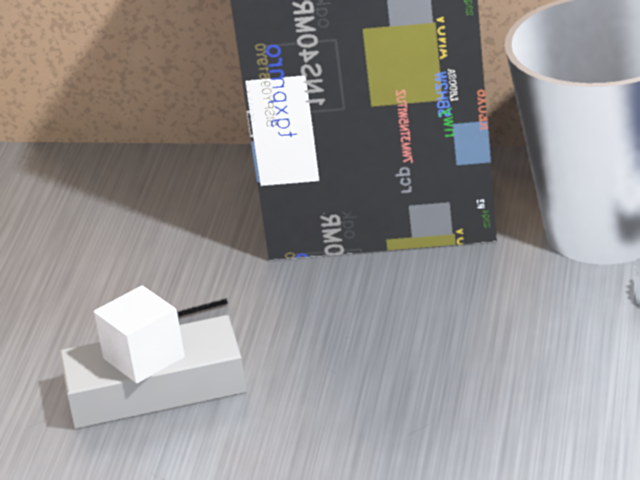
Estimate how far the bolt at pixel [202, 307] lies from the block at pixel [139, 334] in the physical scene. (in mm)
About 79 millimeters
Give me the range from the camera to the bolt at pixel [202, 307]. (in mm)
About 971 millimeters
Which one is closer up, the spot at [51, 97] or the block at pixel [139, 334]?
The block at pixel [139, 334]
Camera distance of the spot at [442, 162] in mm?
About 969 millimeters
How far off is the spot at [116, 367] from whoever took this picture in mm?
About 913 millimeters
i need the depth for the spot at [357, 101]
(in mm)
About 953 millimeters
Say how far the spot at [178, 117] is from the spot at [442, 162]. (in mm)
About 169 millimeters
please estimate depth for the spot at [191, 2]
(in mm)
About 1047 millimeters
